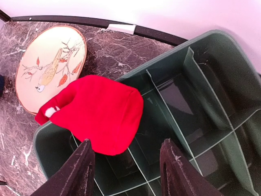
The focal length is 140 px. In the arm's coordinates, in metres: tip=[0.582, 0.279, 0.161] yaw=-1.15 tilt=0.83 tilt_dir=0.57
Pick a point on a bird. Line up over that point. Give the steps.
Bird: at (51, 67)
Going straight down, the gripper lands at: (142, 135)
Gap right in the image: about -0.185 m
Gap up in the image: about 0.129 m
Image right, in the arm's axes = (cos(yaw), sin(yaw)) = (cos(-1.15), sin(-1.15)) = (0.408, -0.913)
Image up, in the arm's axes = (-sin(yaw), cos(yaw)) = (0.913, 0.408)
Move = gap right * image right + gap up * image up = -0.185 * (0.408, -0.913) + 0.129 * (0.913, 0.408) = (0.042, 0.222) m
New position = tip + move = (0.582, 0.279) + (0.042, 0.222) = (0.624, 0.501) m
Distance to move = sqrt(0.042^2 + 0.222^2) = 0.226 m
Already lined up (within 0.02 m)? 0.226 >= 0.02, so no
